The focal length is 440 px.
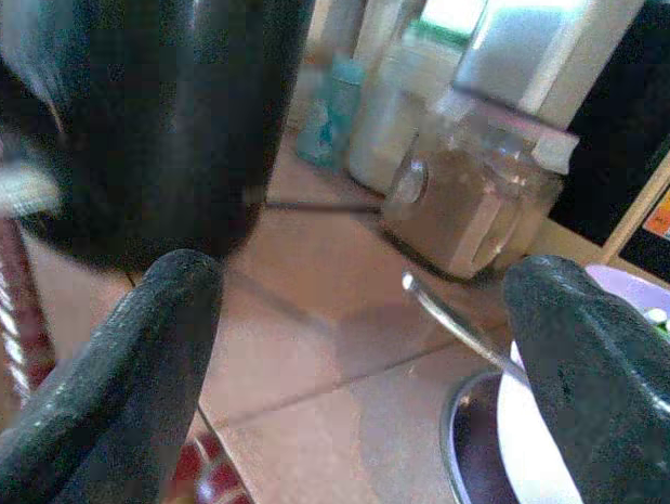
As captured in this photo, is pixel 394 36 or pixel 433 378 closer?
pixel 433 378

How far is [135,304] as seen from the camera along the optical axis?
0.234 ft

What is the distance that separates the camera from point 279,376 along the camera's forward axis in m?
0.224

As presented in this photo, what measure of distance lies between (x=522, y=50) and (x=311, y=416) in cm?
29.0

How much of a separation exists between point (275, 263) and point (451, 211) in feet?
0.503

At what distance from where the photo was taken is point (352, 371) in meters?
0.244

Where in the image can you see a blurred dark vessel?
[147,115]

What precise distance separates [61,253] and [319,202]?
0.821 feet

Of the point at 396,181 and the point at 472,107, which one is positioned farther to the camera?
the point at 396,181

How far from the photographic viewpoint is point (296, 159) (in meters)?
0.536

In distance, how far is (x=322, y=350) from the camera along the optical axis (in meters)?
0.251

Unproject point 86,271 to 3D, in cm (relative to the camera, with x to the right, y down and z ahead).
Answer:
(-13.7, 1.1, 24.0)

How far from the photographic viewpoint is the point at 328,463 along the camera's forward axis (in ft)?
0.621

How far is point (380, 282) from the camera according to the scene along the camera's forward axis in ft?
1.123

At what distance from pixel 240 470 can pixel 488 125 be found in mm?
295

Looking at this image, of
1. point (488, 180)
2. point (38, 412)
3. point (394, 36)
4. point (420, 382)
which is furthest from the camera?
point (394, 36)

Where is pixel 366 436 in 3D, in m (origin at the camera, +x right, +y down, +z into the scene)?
(0.015, 0.088, 0.208)

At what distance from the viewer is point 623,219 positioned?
39.2 cm
